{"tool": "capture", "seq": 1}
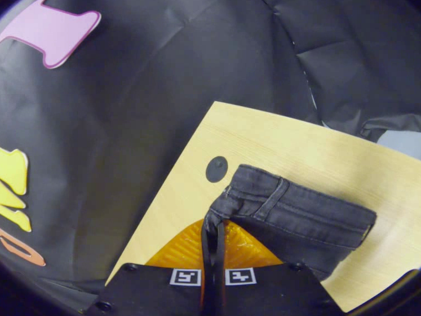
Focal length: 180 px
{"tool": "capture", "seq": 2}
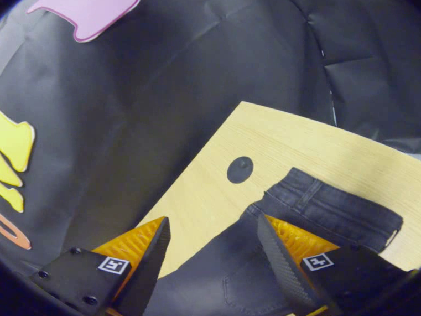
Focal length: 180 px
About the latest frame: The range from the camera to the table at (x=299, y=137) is 26 cm.
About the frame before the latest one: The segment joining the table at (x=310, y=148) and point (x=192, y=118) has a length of 34 cm.
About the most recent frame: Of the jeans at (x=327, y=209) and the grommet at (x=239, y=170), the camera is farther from the grommet.
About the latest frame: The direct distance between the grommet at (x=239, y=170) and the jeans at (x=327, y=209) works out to 19 cm.
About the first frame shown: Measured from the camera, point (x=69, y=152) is 30 cm away.
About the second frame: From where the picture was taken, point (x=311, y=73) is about 48 cm away.
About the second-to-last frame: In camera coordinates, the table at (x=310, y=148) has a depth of 22 cm.
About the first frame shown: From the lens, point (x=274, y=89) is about 51 cm away.
